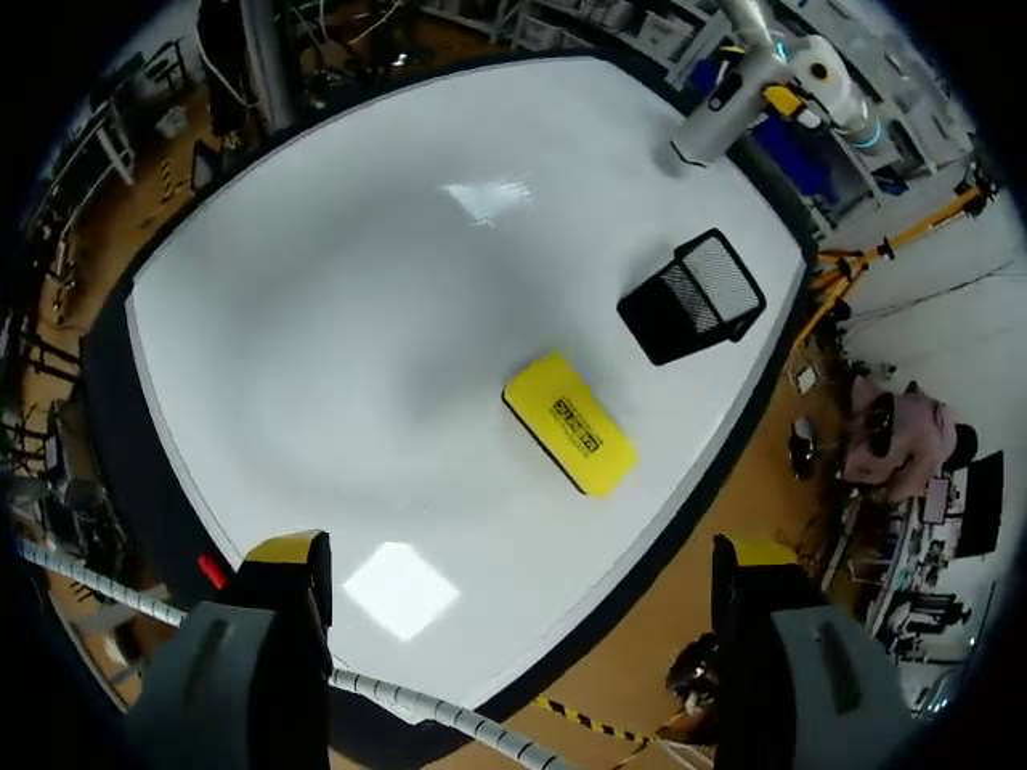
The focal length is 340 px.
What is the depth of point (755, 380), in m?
0.33
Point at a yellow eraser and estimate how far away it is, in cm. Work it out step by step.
Position in the image: (551, 400)
Endpoints: (526, 369), (618, 480)
Apparent size = √((618 - 526)² + (480 - 369)²) = 144 px
Actual size ≈ 10.6 cm
Depth = focal length × actual size / apparent size = 340 × 10.6 / 144 = 25.0 cm
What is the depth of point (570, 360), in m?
0.28
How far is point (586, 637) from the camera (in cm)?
23.8
